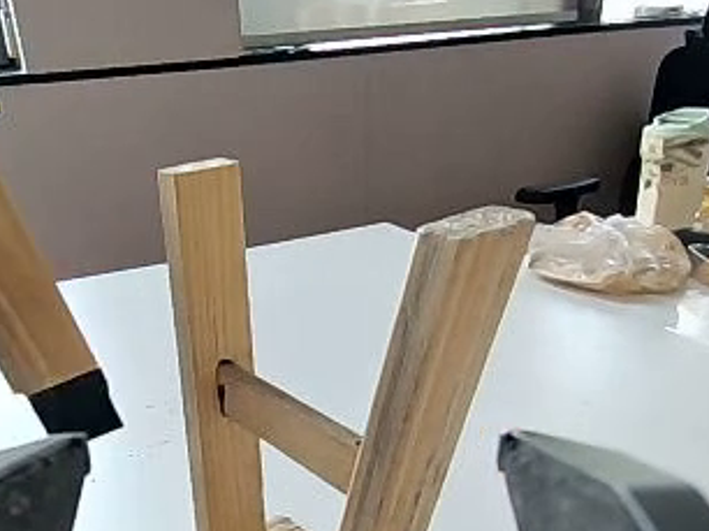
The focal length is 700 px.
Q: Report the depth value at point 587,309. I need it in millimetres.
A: 736 millimetres
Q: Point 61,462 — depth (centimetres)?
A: 9.1 centimetres
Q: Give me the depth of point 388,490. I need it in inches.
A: 8.3 inches
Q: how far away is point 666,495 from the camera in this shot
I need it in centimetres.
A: 7.0 centimetres
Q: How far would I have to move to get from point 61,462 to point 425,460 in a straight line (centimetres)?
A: 14.2 centimetres
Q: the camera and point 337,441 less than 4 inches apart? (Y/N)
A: N
